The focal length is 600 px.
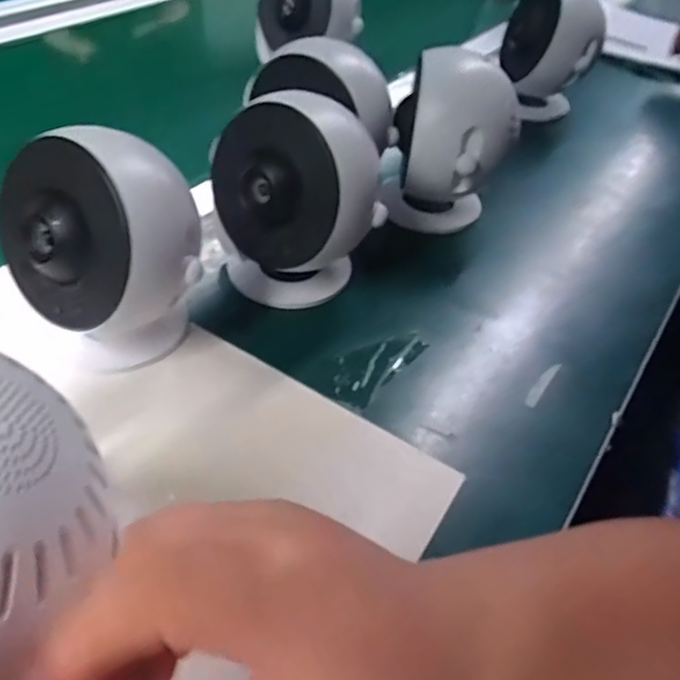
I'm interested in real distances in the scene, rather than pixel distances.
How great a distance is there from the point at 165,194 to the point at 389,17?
3.385ft

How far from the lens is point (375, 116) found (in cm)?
45.0

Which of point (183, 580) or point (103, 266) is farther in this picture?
point (103, 266)

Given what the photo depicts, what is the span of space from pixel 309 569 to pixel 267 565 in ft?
0.036

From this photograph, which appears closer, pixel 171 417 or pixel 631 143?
pixel 171 417

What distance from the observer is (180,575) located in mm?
128

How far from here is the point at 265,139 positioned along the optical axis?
37.4 cm

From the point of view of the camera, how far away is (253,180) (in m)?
0.384

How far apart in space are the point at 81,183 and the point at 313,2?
43.6cm

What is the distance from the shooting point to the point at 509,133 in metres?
0.453

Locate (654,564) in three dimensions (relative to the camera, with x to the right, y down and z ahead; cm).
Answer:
(13.3, 9.5, 25.7)

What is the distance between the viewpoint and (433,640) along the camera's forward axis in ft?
0.566

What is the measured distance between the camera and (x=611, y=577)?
255 millimetres

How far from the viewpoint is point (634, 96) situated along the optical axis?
0.762 metres

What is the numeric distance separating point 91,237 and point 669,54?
76.1 centimetres

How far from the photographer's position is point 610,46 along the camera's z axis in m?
0.910

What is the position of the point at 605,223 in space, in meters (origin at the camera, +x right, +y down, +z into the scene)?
(0.263, -0.116, 0.603)

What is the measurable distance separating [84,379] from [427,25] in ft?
3.381

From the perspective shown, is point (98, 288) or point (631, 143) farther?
point (631, 143)

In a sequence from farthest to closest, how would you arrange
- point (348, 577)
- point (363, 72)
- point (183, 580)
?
1. point (363, 72)
2. point (348, 577)
3. point (183, 580)

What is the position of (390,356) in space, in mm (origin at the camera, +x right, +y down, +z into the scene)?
(34, 11, 409)

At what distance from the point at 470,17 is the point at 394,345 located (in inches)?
34.44

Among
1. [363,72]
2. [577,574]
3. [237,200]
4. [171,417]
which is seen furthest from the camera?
[363,72]
